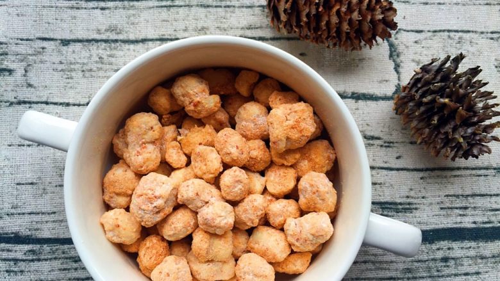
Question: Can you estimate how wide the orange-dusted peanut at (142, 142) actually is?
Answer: 1.3 cm

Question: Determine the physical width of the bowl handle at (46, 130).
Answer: 1.2 cm

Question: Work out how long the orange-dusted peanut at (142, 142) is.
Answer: 2.5 cm

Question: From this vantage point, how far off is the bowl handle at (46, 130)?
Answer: 28.6 cm

